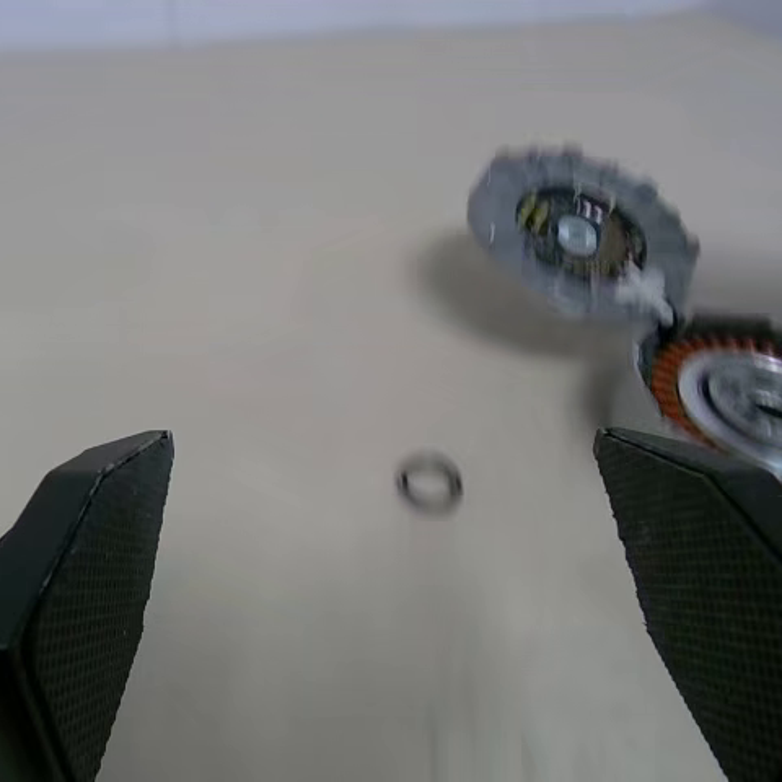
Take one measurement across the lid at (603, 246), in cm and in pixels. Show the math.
Physical span ≈ 8.5 cm
Endpoints: (479, 182), (687, 290)
Span in the image = √((687 - 479)² + (290 - 182)²) = 234 px
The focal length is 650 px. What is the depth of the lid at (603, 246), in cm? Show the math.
Distance = focal length × physical span / span in the image = 650 × 8.5 / 234 = 23.6 cm
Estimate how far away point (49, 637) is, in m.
0.060
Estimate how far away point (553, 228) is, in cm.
24.3
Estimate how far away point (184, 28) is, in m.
0.484
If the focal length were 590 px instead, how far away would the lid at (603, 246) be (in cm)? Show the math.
Distance = focal length × physical span / span in the image = 590 × 8.5 / 234 = 21.4 cm
